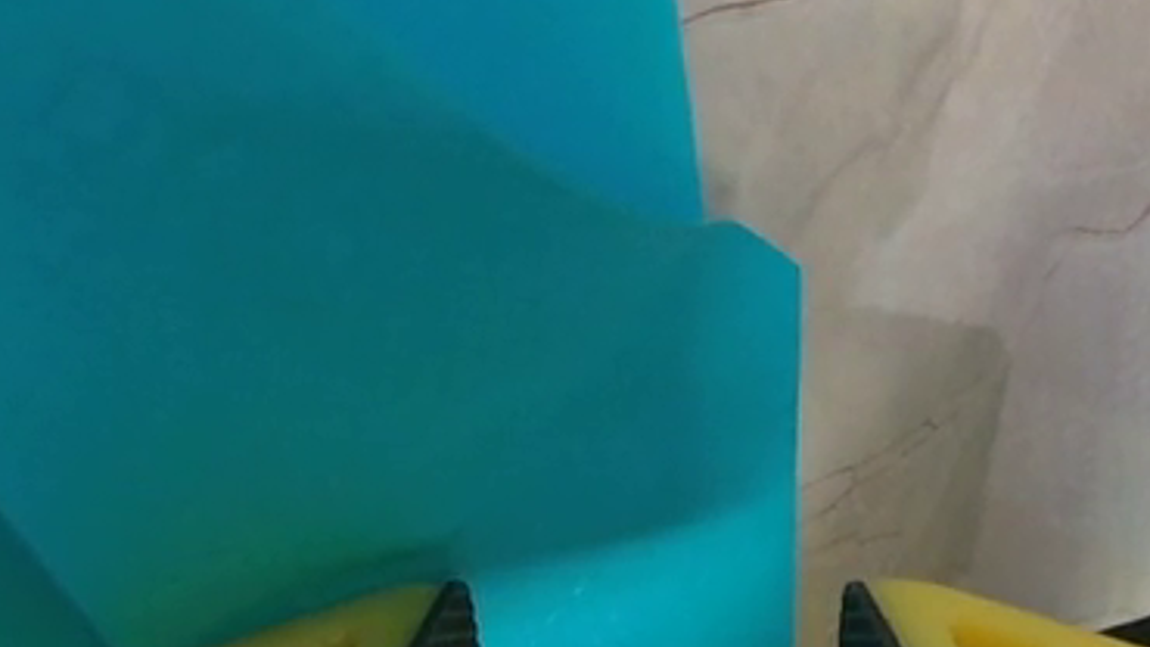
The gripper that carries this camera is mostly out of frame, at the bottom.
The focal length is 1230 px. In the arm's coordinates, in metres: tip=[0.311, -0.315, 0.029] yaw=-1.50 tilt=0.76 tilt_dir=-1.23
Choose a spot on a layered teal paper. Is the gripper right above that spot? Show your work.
Layered teal paper: pixel (184, 247)
Where the gripper would land: (572, 590)
Offset right in the image ~ -0.028 m
Offset up in the image ~ 0.036 m
Image right, in the arm's axes = (cos(yaw), sin(yaw)) = (cos(-1.50), sin(-1.50)) = (0.071, -0.997)
Image up, in the arm's axes = (-sin(yaw), cos(yaw)) = (0.997, 0.071)
Move = offset right * image right + offset up * image up = -0.028 * (0.071, -0.997) + 0.036 * (0.997, 0.071) = (0.034, 0.030) m
New position = tip + move = (0.311, -0.315) + (0.034, 0.030) = (0.345, -0.285) m
Length of the move = sqrt(0.034**2 + 0.030**2) = 0.045 m
Lined up (within 0.02 m)? 0.045 >= 0.02, so no
